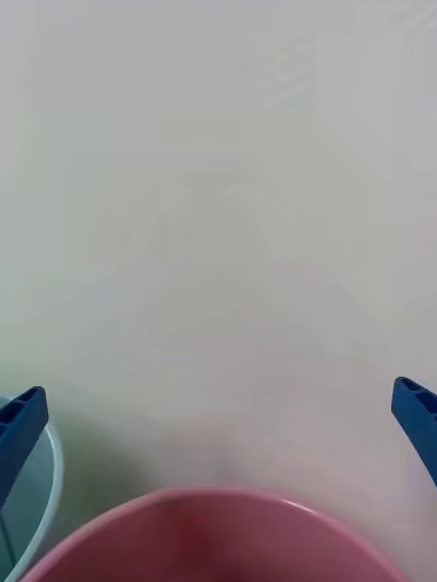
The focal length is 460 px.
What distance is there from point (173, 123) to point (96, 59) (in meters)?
0.057

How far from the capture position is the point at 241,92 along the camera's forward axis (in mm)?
220

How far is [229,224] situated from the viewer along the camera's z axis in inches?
9.25

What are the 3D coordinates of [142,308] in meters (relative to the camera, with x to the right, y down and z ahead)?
(-0.043, 0.009, 0.265)

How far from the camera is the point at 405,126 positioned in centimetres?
20.5

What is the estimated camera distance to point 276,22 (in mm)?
208

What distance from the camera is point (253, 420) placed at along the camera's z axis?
10.40 inches

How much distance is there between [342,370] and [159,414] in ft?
0.368

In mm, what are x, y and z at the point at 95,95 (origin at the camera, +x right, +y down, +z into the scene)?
(-66, -106, 242)

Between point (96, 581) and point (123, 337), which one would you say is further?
point (123, 337)

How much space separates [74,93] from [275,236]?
0.135 meters

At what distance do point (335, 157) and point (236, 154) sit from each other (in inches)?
1.88

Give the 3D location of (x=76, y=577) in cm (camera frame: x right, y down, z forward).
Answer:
(-5.7, 11.6, 19.1)

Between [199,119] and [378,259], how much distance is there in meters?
0.113

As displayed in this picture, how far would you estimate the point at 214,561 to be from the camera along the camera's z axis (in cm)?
21.9

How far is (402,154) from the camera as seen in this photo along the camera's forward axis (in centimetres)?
20.9

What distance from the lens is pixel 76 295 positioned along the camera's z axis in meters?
0.277

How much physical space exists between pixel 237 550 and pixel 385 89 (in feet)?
0.722

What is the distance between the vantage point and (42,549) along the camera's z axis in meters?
0.192
